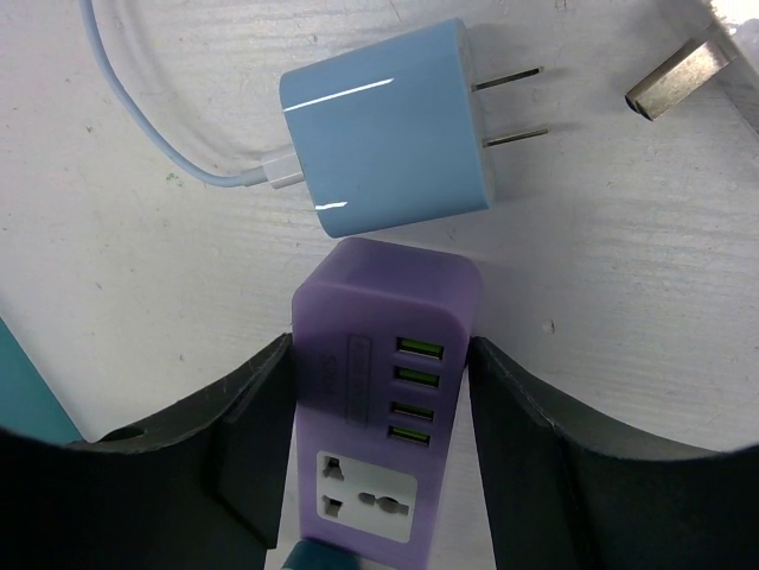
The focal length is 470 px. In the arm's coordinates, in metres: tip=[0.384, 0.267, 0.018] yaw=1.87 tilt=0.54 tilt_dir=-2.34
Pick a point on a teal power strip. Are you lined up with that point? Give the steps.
Teal power strip: at (32, 412)
Spot straight below the gripper: (384, 348)
Error right in the picture ≈ -0.177 m
Error up in the picture ≈ -0.065 m
Picture right, in the arm's axes = (cos(yaw), sin(yaw)) = (cos(1.87), sin(1.87)) = (-0.295, 0.956)
Picture up, in the arm's axes = (-sin(yaw), cos(yaw)) = (-0.956, -0.295)
Move = error right · picture right + error up · picture up = -0.177 · (-0.295, 0.956) + (-0.065) · (-0.956, -0.295) = (0.114, -0.150) m
New position = tip + move = (0.384, 0.267) + (0.114, -0.150) = (0.498, 0.117) m
Length of the move = √(0.114² + (-0.150)²) = 0.188 m
Lined up (within 0.02 m)? 0.188 ≥ 0.02, so no
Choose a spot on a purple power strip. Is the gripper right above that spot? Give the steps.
Purple power strip: at (383, 314)
Spot straight below the gripper: (384, 348)
Error right in the picture ≈ 0.007 m
Error up in the picture ≈ 0.024 m
Picture right, in the arm's axes = (cos(yaw), sin(yaw)) = (cos(1.87), sin(1.87)) = (-0.295, 0.956)
Picture up, in the arm's axes = (-sin(yaw), cos(yaw)) = (-0.956, -0.295)
Move = error right · picture right + error up · picture up = 0.007 · (-0.295, 0.956) + 0.024 · (-0.956, -0.295) = (-0.025, 0.000) m
New position = tip + move = (0.384, 0.267) + (-0.025, 0.000) = (0.359, 0.267) m
Length of the move = √((-0.025)² + 0.000²) = 0.025 m
Lined up (within 0.02 m)? 0.025 ≥ 0.02, so no
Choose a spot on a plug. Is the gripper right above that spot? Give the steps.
Plug: at (383, 115)
Spot straight below the gripper: (384, 348)
Error right in the picture ≈ 0.007 m
Error up in the picture ≈ 0.071 m
Picture right, in the arm's axes = (cos(yaw), sin(yaw)) = (cos(1.87), sin(1.87)) = (-0.295, 0.956)
Picture up, in the arm's axes = (-sin(yaw), cos(yaw)) = (-0.956, -0.295)
Move = error right · picture right + error up · picture up = 0.007 · (-0.295, 0.956) + 0.071 · (-0.956, -0.295) = (-0.070, -0.014) m
New position = tip + move = (0.384, 0.267) + (-0.070, -0.014) = (0.314, 0.253) m
Length of the move = √((-0.070)² + (-0.014)²) = 0.071 m
Lined up (within 0.02 m)? 0.071 ≥ 0.02, so no
